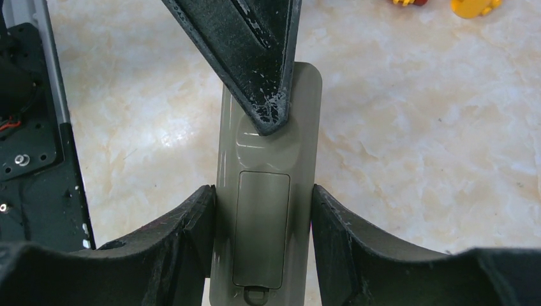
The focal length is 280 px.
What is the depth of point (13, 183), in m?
0.305
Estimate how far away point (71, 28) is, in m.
0.358
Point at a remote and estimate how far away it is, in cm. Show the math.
Position in the image: (265, 217)
Edge pixels: (217, 180), (312, 187)
Size in the image = √((312 - 217)² + (187 - 180)²) = 95 px
True size ≈ 4.6 cm
Depth = focal length × true size / size in the image = 280 × 4.6 / 95 = 13.6 cm
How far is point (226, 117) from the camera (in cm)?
12.8
